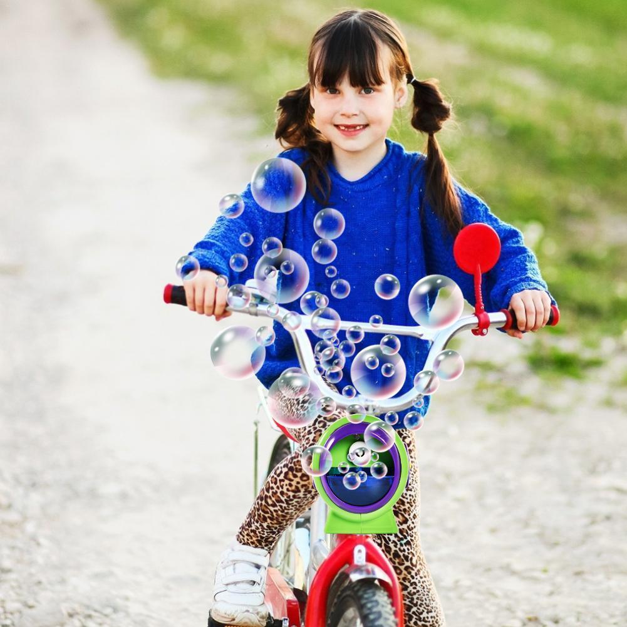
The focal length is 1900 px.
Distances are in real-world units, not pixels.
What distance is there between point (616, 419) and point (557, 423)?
349mm

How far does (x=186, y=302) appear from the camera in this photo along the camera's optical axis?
4.51 m

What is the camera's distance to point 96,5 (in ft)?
136

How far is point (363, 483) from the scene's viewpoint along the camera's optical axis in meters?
4.42

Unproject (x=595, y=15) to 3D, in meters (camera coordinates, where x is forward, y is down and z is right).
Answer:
(44.78, -7.02, 6.63)

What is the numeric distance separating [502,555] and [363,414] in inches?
147

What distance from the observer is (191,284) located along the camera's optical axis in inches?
176

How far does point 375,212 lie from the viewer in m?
5.41

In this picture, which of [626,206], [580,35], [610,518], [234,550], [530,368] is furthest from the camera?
[580,35]

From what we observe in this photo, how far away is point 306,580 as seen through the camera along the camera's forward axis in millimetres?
5508

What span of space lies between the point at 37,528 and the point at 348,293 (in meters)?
3.32

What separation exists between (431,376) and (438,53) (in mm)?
27799

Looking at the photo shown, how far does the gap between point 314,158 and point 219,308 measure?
1.18 metres

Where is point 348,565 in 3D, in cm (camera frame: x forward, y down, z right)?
(447, 59, 8)

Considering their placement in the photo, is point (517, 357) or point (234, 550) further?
point (517, 357)

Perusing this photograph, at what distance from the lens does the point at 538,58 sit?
1314 inches

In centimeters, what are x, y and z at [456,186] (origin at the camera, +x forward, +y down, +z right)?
(550, -37, 41)

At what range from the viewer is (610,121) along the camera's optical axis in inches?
971

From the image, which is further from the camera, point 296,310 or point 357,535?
point 296,310

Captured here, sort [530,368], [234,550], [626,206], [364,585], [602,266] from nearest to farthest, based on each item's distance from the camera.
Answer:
1. [364,585]
2. [234,550]
3. [530,368]
4. [602,266]
5. [626,206]

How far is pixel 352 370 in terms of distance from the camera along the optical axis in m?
4.48

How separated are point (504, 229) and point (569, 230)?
40.0ft

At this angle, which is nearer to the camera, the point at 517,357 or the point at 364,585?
the point at 364,585
